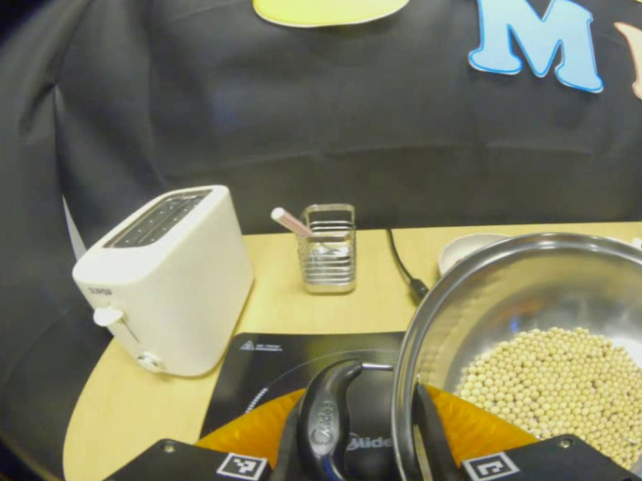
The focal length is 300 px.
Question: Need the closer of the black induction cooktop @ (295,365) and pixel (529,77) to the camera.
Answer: the black induction cooktop @ (295,365)

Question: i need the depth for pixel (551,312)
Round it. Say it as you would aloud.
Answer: seven inches

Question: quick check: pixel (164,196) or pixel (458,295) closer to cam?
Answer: pixel (458,295)

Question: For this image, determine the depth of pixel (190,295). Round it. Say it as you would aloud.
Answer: eleven inches

